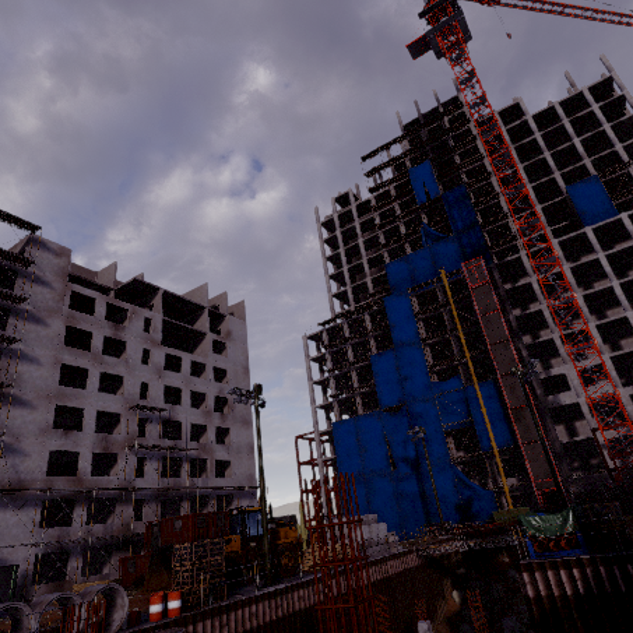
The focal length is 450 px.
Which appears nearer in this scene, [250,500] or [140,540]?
[140,540]

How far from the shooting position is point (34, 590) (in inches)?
1400

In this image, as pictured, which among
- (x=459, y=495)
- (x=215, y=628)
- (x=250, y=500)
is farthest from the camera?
(x=250, y=500)

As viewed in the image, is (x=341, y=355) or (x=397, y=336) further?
(x=341, y=355)

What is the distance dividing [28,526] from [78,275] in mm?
27211

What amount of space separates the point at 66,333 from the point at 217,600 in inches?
1394

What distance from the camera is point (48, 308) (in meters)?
43.7

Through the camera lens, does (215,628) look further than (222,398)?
No

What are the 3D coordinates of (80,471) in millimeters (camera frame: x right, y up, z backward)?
(-21410, -14031, -41365)

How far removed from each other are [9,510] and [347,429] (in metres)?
40.4

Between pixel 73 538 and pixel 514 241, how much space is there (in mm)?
67025

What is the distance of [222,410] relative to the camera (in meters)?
65.0

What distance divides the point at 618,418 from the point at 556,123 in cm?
4673

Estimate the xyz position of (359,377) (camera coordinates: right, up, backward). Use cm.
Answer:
(706, -982, -7242)

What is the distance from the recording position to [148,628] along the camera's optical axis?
17765 millimetres

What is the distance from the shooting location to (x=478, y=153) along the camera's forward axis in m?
75.1

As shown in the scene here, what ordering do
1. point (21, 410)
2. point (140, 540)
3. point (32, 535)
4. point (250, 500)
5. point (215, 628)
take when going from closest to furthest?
point (215, 628), point (32, 535), point (21, 410), point (140, 540), point (250, 500)

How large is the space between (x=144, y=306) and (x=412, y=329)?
36.4 metres

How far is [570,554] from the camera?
65.0 feet

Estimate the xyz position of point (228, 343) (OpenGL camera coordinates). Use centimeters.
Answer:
(-1261, -374, -6467)

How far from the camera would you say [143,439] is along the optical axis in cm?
4789

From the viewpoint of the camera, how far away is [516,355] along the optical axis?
53.6m

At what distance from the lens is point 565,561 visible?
19146 mm
